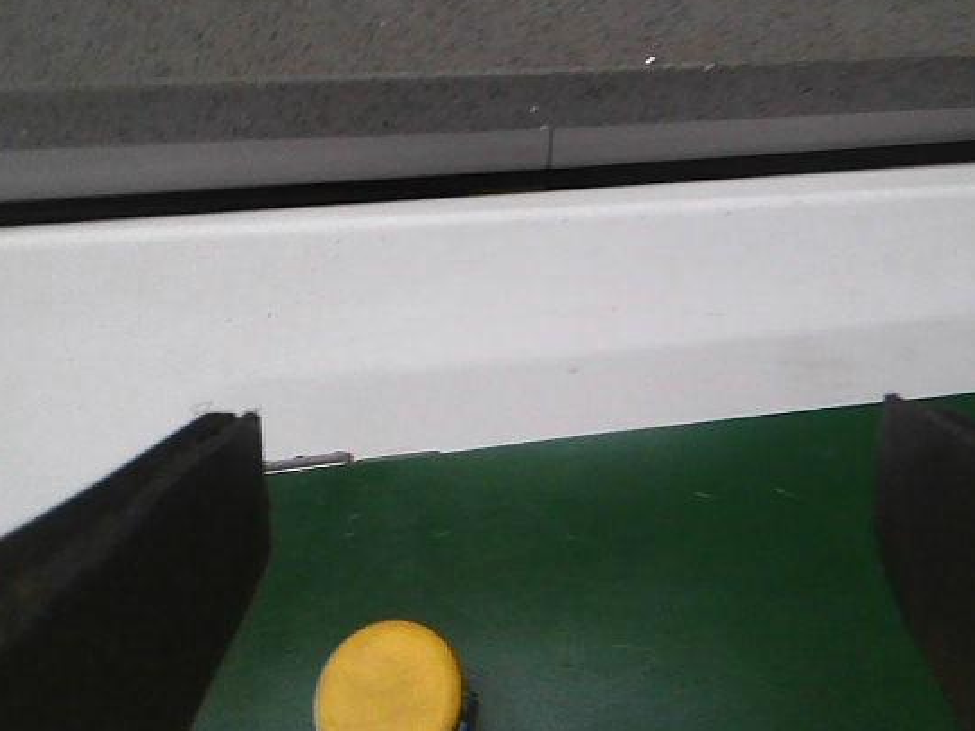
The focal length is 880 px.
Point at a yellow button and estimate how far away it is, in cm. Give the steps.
Position in the image: (392, 679)
Endpoints: (320, 677), (460, 677)
Size in pixels = 460 - 320 = 140 px
Actual size ≈ 3.7 cm
Depth = focal length * actual size / size in pixels = 880 * 3.7 / 140 = 23.3 cm
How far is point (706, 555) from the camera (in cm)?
32.9
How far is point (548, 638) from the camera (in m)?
0.31
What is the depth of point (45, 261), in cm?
46.7
